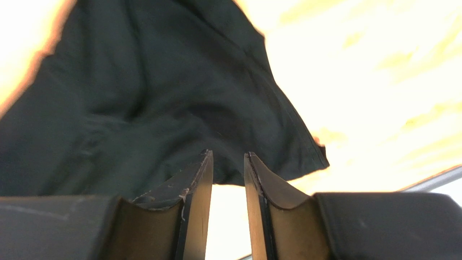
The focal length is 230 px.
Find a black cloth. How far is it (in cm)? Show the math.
Pixel: (153, 90)
Opposite edges: (19, 98), (287, 98)
Apparent size = 287 - 19 = 268 px
True size: about 31.8 cm
Depth = focal length * true size / apparent size = 230 * 31.8 / 268 = 27.3 cm
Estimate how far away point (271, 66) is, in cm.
25.0
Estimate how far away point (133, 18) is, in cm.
23.9
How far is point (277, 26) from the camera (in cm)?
23.5
